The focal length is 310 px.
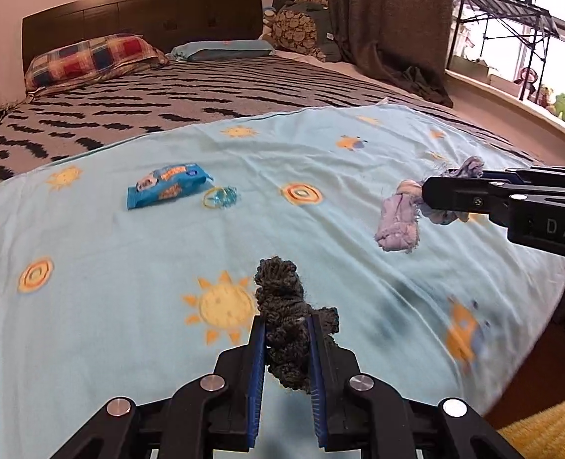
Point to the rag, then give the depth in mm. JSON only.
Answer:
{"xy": [398, 223], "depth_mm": 155}

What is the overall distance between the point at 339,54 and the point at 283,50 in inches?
16.31

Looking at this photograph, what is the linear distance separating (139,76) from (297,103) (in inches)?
32.78

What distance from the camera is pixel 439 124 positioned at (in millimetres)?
673

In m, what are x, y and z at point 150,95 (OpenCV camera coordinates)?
(-0.384, -0.398, 0.778)

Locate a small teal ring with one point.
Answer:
(219,196)

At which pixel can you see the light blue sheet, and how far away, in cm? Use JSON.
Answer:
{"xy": [88, 305], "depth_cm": 19.8}

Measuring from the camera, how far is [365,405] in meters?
0.064

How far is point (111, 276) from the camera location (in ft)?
0.738

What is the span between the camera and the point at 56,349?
0.162 meters

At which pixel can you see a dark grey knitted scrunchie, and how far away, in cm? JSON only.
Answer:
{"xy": [287, 316], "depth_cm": 11.7}

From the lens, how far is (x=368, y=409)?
6.3 cm

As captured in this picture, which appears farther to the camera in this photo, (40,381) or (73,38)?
(73,38)

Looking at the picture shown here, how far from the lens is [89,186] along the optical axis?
1.138 ft

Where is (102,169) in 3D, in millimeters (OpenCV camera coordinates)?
(-260, -91, 384)

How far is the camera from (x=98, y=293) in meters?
0.209

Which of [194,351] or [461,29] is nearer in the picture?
[194,351]

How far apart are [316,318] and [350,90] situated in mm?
961

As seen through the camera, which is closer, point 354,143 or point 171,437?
point 171,437

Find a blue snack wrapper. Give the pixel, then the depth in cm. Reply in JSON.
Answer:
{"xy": [166, 184], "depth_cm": 31.6}

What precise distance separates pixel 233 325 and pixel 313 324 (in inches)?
4.11

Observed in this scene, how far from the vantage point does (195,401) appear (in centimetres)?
6.2
